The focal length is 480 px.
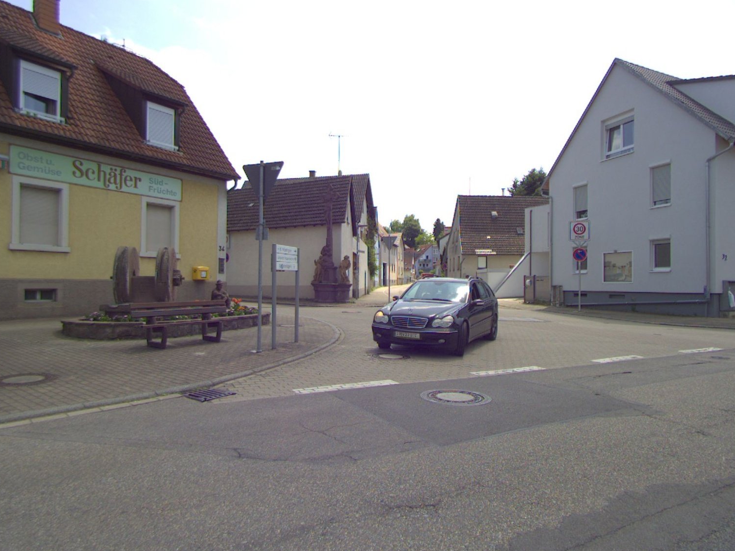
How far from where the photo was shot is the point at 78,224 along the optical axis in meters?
13.3

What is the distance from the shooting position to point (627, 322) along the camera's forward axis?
1564cm

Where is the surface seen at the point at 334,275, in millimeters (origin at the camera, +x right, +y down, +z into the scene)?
(-1697, 12, 24657)

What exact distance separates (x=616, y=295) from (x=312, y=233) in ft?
49.7

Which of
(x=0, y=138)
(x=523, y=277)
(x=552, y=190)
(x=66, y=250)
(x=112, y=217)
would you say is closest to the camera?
(x=0, y=138)

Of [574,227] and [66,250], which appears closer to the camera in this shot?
[66,250]

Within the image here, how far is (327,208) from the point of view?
2452 cm

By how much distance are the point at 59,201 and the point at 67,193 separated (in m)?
0.31

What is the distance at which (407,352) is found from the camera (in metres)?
8.70

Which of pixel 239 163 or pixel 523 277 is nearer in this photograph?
pixel 239 163

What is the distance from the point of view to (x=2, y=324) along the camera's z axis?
34.5ft

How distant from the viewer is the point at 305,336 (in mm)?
9963

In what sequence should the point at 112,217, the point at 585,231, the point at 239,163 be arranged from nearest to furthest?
the point at 239,163, the point at 112,217, the point at 585,231

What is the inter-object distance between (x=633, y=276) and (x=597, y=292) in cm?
227

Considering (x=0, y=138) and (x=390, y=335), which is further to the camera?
(x=0, y=138)

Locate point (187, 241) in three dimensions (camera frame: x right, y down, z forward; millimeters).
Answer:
(-6125, -1126, 16138)

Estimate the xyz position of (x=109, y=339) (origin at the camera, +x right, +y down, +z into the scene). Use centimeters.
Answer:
(-486, 116, 889)

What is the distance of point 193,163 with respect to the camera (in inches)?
622

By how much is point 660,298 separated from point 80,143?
873 inches

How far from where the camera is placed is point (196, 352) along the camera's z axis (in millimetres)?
7814

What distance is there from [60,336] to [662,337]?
1359 centimetres

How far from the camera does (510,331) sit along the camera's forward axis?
1239cm

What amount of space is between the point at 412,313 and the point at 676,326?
415 inches
